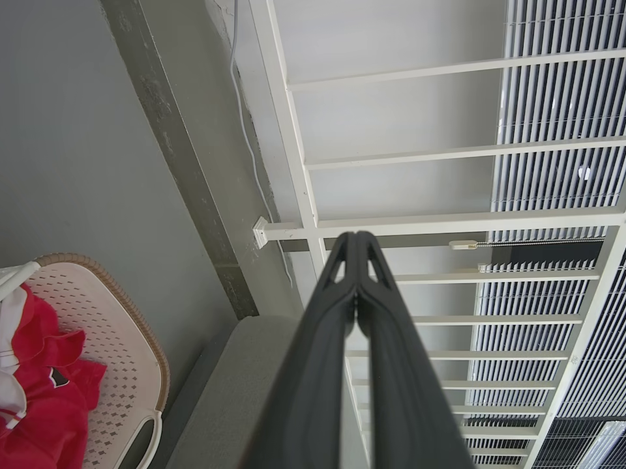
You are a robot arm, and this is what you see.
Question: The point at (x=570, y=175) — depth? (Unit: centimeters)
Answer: 73.5 centimeters.

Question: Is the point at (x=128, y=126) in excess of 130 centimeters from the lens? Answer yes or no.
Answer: No.

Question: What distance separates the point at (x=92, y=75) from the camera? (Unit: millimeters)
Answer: 544 millimeters.

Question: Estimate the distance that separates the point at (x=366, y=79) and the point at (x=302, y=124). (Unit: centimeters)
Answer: 35.4 centimeters.

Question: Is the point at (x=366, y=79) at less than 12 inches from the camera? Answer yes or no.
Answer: No.

